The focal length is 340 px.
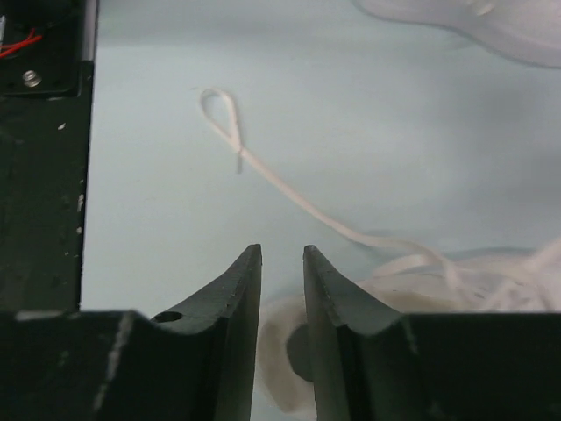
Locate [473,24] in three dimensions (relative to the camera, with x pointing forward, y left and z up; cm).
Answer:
(36.2, -20.2, 20.2)

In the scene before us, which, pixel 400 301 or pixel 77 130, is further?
pixel 77 130

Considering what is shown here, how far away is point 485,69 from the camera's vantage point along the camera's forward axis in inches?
14.55

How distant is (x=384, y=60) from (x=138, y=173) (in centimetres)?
27.5

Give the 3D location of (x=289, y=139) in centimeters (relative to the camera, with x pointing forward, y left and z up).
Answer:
(32.8, -0.5, 7.0)

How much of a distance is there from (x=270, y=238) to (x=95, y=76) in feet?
0.780

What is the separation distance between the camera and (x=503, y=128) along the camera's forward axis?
348 mm

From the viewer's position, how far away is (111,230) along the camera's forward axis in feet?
0.954

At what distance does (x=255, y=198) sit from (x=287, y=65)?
0.150 meters

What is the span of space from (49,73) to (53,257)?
177 millimetres

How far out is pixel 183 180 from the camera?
30.8cm

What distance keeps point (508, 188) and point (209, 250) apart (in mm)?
288

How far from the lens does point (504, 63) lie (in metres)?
0.374

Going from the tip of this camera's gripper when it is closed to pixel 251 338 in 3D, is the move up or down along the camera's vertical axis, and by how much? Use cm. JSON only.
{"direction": "down", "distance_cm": 2.3}

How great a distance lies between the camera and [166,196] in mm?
303

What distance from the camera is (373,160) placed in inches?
12.86

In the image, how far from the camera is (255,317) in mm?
122

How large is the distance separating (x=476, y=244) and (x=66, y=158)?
0.378 metres

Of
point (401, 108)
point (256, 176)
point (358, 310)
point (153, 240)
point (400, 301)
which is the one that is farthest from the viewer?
point (401, 108)

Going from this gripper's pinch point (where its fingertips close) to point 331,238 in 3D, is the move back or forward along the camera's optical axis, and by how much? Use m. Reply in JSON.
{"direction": "forward", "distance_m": 0.151}

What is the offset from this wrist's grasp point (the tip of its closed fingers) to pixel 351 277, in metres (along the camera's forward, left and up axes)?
(0.142, -0.059, -0.038)

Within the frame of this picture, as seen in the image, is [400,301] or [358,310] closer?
[358,310]

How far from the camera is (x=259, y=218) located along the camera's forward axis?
0.302 meters

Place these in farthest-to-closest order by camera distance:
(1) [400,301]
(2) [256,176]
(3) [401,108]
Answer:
(3) [401,108] > (2) [256,176] > (1) [400,301]

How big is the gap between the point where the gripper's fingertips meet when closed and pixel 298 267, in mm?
145

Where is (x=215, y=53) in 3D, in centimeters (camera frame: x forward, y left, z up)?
(35.3, 7.2, 16.4)

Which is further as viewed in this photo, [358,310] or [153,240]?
[153,240]
